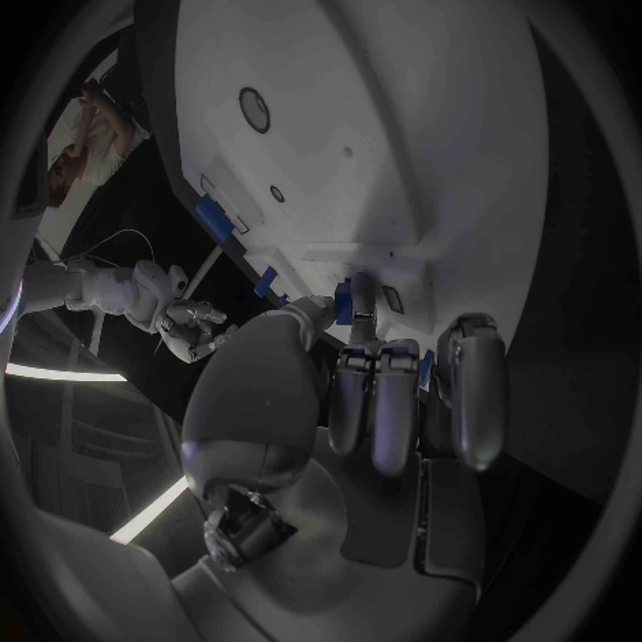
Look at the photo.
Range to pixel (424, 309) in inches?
About 4.0 inches from the camera.

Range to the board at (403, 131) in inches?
About 1.9 inches from the camera.

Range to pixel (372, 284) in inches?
About 4.8 inches from the camera.

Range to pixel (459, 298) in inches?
About 3.4 inches from the camera.

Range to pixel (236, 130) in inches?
About 3.4 inches from the camera.

